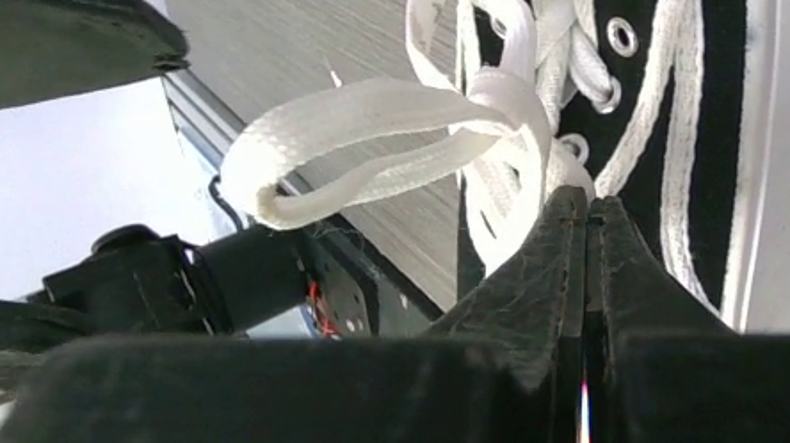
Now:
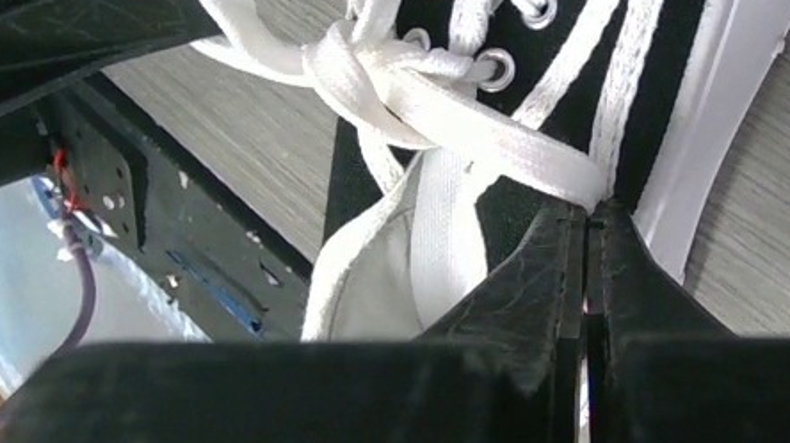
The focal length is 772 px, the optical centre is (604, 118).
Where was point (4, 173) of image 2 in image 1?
[277, 303]
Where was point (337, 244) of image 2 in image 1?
hidden
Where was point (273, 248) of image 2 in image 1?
hidden
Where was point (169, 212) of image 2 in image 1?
[397, 331]
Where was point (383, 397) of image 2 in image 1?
on the gripper
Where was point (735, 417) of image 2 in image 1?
on the gripper
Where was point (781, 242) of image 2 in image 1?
out of view
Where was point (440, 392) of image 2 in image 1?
on the gripper
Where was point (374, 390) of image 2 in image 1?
on the gripper
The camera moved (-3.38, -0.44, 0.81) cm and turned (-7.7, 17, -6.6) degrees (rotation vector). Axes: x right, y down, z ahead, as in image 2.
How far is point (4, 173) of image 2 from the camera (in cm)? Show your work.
Match in image 1: (277, 303)
Lens distortion: too large to triangulate
Estimated depth ≈ 41.0 cm
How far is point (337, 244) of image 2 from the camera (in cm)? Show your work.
Match in image 1: hidden, so can't triangulate
Estimated depth ≈ 17.1 cm
